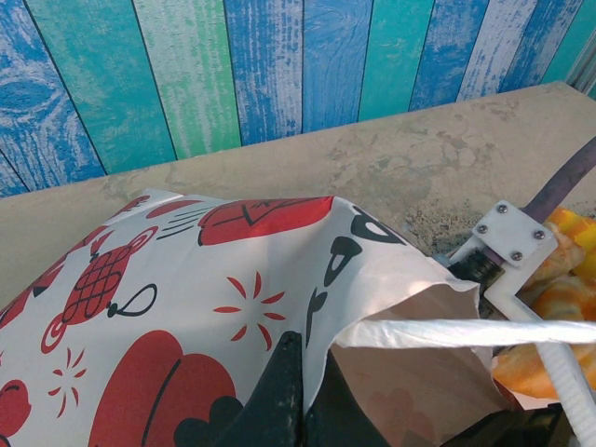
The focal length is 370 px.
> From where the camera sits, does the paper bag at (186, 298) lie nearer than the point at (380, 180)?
Yes.
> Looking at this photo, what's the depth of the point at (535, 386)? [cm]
Looks like 28.4 cm.
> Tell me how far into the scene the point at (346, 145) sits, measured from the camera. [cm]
The point at (346, 145) sits about 52.3 cm away.
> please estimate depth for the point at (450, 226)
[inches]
16.7 in, roughly.
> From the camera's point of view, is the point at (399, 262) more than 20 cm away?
No.
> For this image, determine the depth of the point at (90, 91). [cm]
I'd estimate 41.5 cm.
